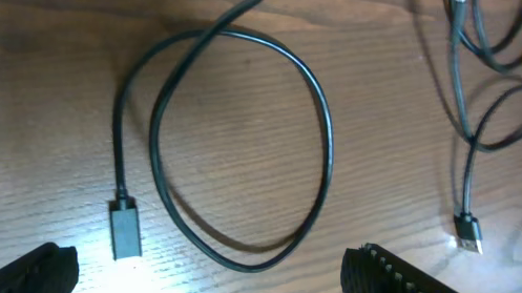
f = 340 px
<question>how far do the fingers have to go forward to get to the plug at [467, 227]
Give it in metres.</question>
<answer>0.147 metres</answer>
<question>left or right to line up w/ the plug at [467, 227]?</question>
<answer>right</answer>
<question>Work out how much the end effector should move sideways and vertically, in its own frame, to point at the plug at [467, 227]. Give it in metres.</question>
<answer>0.209 metres right / 0.111 metres down</answer>
